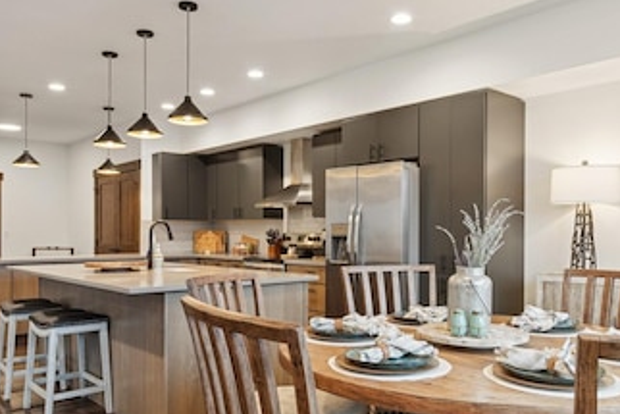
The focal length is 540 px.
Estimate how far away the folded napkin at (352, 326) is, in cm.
200.2
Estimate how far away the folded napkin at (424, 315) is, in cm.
231.3
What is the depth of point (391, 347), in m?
1.53
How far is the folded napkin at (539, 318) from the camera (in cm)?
205.7
